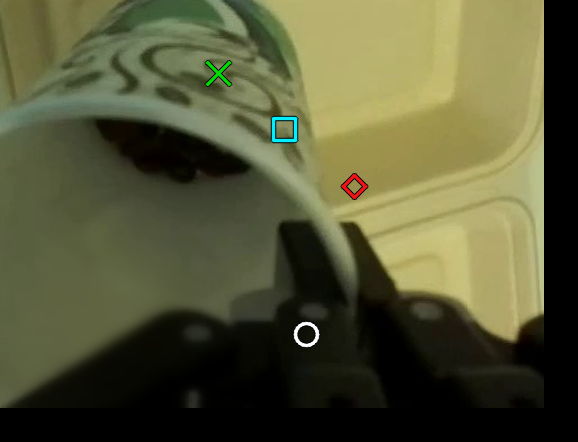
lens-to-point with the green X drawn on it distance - 165 millimetres.
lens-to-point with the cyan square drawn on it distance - 161 millimetres.
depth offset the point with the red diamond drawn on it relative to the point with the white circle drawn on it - 254 millimetres.
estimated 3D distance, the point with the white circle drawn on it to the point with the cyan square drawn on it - 50 millimetres.
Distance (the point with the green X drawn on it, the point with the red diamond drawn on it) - 219 millimetres.
